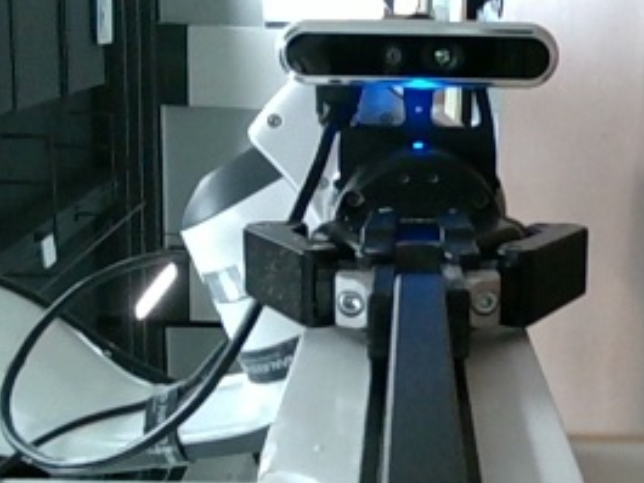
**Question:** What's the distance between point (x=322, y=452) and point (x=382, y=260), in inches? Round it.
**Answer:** roughly 3 in

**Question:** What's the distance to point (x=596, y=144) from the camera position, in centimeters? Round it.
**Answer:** roughly 74 cm

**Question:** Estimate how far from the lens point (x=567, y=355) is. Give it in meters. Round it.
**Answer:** roughly 0.85 m

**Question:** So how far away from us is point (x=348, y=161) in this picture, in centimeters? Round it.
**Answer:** roughly 37 cm

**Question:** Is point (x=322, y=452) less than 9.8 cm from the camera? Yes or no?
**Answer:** no

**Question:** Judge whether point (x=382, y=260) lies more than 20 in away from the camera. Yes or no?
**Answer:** no

